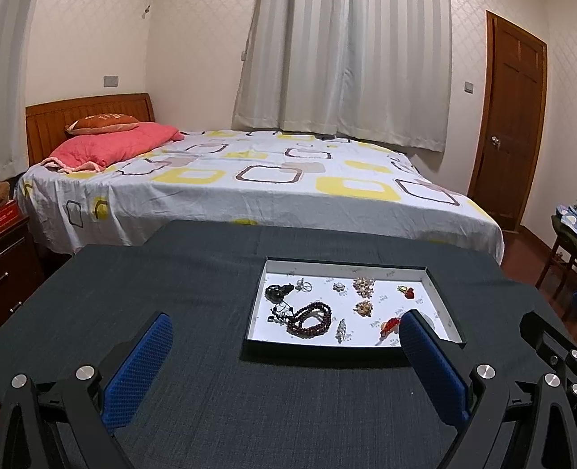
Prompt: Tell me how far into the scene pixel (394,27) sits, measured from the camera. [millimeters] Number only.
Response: 1508

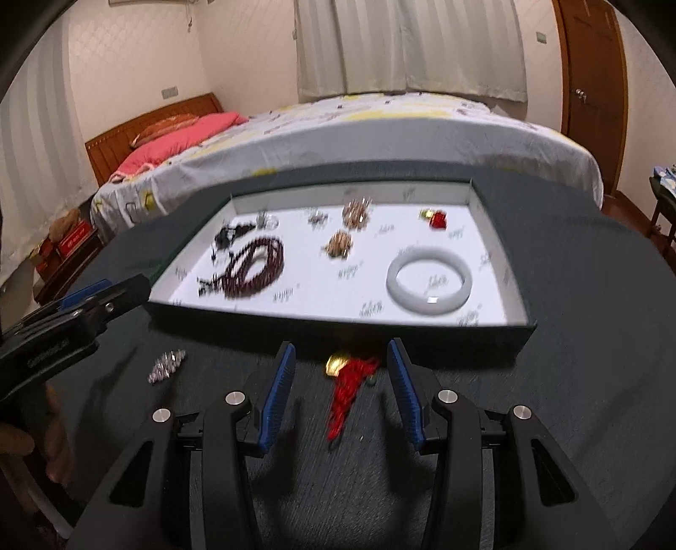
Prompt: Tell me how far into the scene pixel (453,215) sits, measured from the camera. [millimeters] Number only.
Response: 266

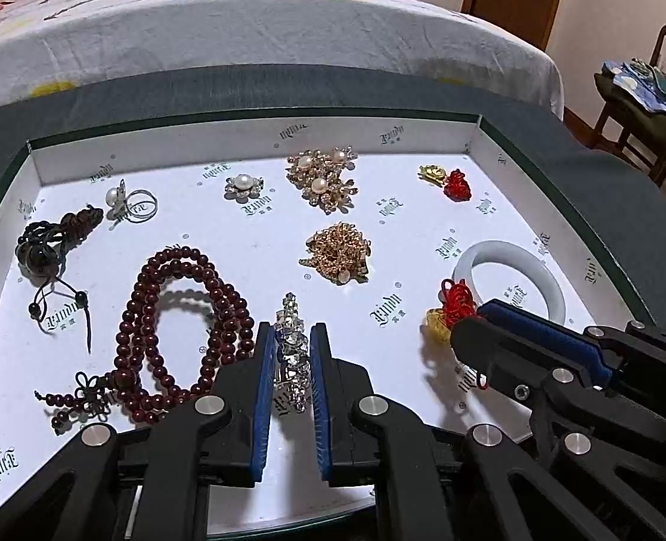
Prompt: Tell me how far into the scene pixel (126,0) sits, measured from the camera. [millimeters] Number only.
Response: 374

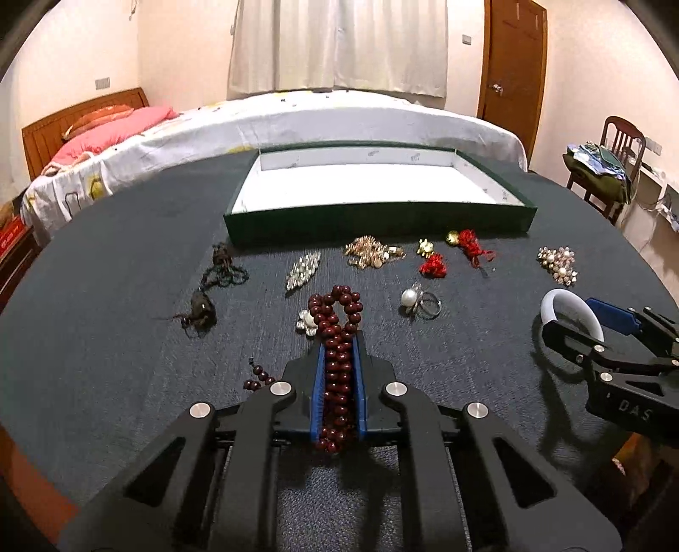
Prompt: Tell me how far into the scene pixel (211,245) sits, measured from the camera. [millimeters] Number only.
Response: 224

